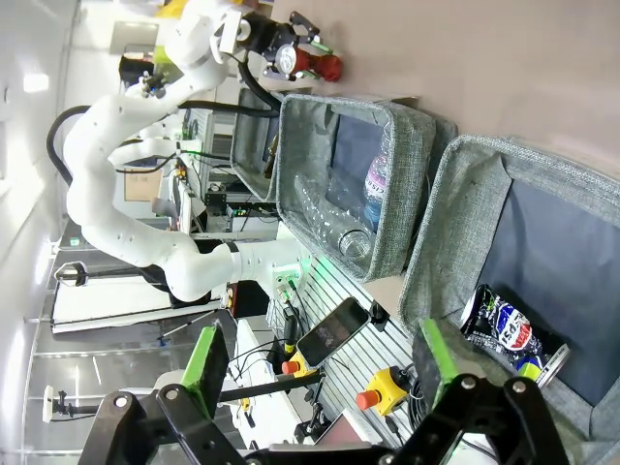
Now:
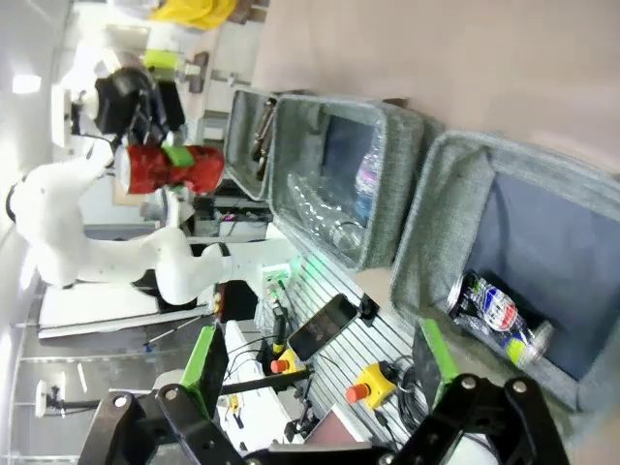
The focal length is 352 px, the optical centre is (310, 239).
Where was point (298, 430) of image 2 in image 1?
[309, 433]
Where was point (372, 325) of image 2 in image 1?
[384, 329]
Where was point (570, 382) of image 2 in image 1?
[584, 406]
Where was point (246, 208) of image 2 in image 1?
[258, 203]
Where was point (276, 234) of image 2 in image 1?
[286, 233]
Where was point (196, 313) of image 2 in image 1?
[209, 307]
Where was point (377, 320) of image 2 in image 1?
[389, 324]
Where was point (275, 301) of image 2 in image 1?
[286, 302]
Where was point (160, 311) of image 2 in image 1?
[173, 306]
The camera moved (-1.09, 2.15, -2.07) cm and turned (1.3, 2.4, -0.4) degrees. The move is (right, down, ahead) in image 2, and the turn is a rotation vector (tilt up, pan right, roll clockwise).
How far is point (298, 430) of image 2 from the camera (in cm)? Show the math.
Same point in image 1: (309, 433)
Lens distortion: too large to triangulate
Estimated depth ≈ 86.4 cm
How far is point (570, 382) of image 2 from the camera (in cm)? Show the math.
Same point in image 1: (584, 406)
Lens distortion: too large to triangulate
Estimated depth ≈ 27.3 cm
